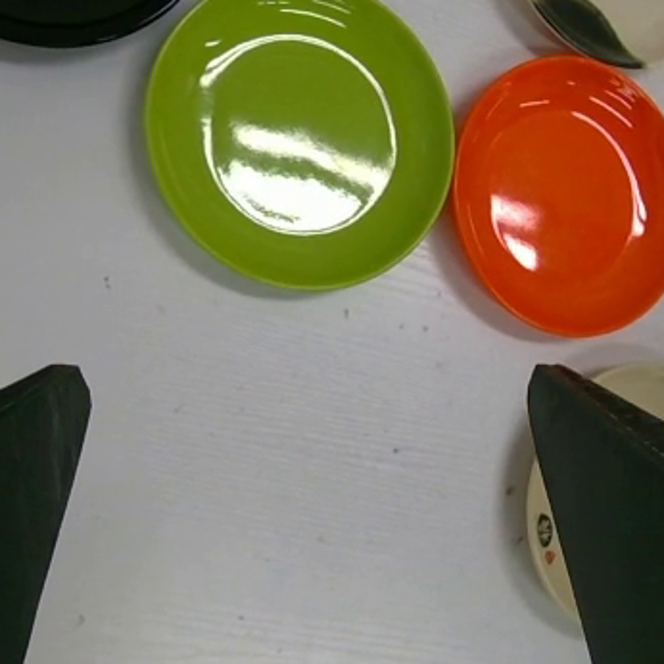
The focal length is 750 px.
- As the camera sees it, how much left or right, up or down, and forward or back does the orange plate at (572, 190) need to travel to get to the lime green plate at (300, 110)? I need it in metres. Roughly is fine.
- Left: 0.15 metres / up: 0.03 metres / back: 0.05 metres
- Is the lime green plate at (300, 110) too wide to fit in a gripper that opens to 0.37 metres?
- No
